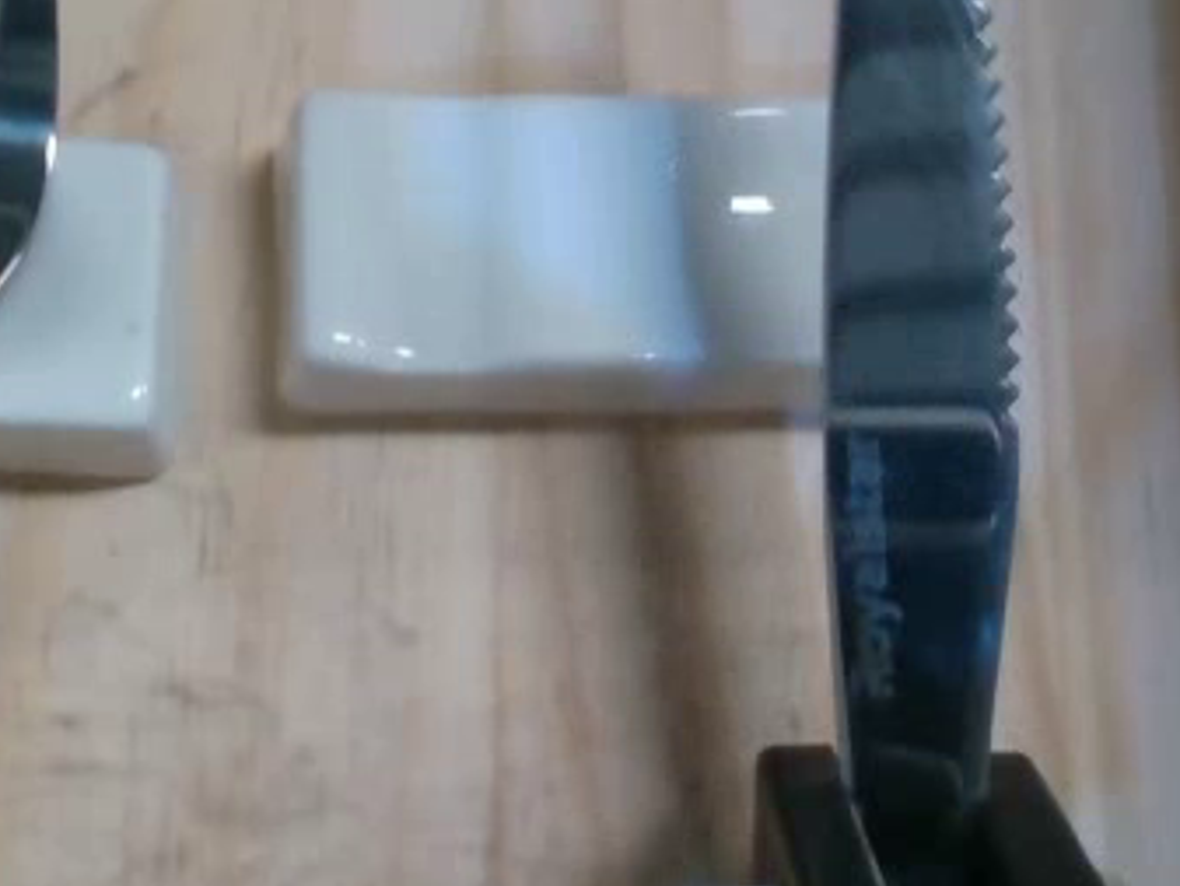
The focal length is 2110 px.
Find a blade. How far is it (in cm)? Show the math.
Location: (922, 457)
Opposite edges: (828, 248), (1006, 248)
Span in the image = 1006 - 828 = 178 px
Physical span ~ 1.4 cm
Depth = focal length * physical span / span in the image = 2110 * 1.4 / 178 = 16.6 cm
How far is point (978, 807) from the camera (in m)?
0.173
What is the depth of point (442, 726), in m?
0.226
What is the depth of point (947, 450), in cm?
17.3
